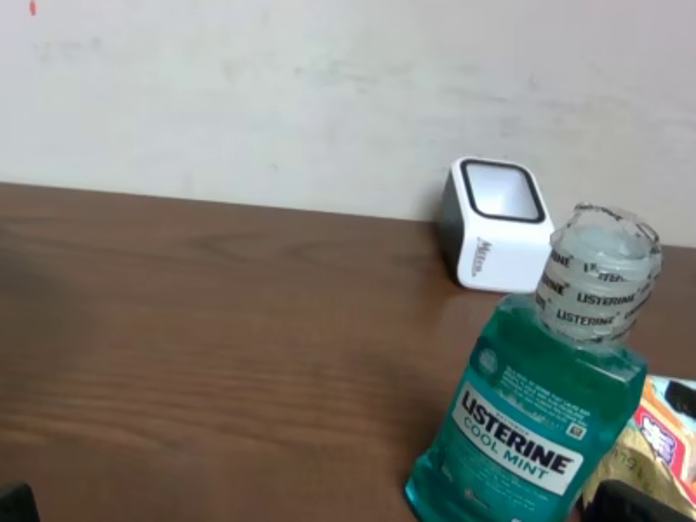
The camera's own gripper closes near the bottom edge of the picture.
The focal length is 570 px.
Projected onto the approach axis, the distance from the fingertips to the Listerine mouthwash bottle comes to 11.3 cm.
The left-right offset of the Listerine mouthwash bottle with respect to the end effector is 9.3 cm right.
